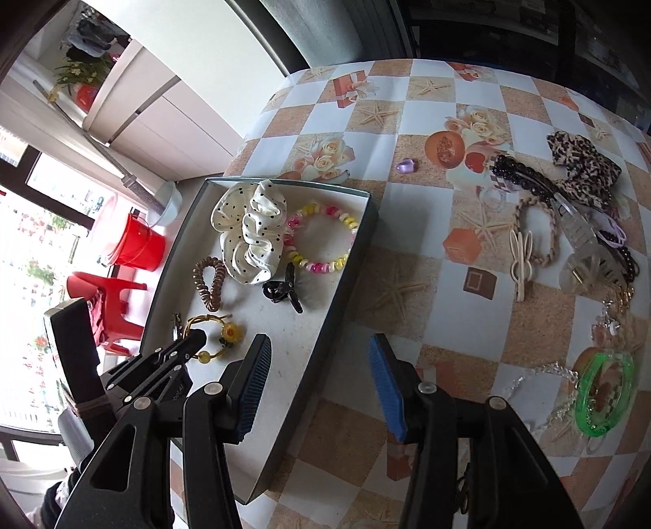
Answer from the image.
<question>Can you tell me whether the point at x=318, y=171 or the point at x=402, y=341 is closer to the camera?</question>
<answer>The point at x=402, y=341 is closest.</answer>
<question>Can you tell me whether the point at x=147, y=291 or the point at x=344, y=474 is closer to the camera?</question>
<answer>The point at x=344, y=474 is closest.</answer>
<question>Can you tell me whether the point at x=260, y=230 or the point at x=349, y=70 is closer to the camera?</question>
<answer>The point at x=260, y=230 is closest.</answer>
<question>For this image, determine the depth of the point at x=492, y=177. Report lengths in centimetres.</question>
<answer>Depth: 17.4 centimeters.</answer>
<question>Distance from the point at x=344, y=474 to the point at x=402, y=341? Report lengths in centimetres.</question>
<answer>Just about 12.4 centimeters.</answer>
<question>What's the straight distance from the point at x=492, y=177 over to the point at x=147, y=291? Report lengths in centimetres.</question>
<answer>Estimated: 172.0 centimeters.</answer>
